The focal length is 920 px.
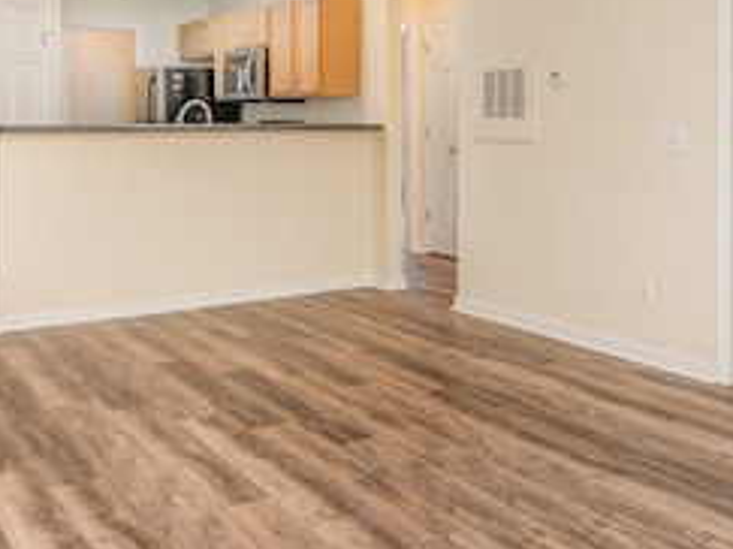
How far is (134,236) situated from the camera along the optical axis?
5.82 meters

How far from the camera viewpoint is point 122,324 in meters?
5.64

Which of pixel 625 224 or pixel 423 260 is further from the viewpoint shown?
pixel 423 260

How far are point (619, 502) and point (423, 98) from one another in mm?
5610

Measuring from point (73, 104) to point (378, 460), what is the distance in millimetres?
6436

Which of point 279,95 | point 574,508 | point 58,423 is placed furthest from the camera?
point 279,95

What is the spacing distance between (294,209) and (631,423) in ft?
10.8

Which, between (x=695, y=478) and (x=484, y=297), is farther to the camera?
(x=484, y=297)

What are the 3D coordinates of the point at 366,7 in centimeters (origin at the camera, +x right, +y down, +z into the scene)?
(1, -192, 649)

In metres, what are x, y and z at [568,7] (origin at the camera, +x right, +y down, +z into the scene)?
(1.06, -1.41, 4.62)

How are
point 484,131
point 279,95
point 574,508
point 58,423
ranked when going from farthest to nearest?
1. point 279,95
2. point 484,131
3. point 58,423
4. point 574,508

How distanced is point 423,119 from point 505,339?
11.5 feet

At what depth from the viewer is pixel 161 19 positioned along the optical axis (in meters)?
8.75

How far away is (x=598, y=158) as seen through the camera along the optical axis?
4.55 m

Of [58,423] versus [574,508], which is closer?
[574,508]

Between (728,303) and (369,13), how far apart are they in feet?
11.7

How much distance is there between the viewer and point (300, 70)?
679 centimetres

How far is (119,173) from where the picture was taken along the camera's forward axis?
5.74 meters

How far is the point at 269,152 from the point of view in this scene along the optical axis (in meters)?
6.21

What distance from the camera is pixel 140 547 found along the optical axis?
9.15 ft

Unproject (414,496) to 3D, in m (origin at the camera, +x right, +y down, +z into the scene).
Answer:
(0.17, 0.67, 3.01)

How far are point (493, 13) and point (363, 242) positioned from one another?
2019 millimetres

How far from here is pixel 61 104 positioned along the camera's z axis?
7.35 m
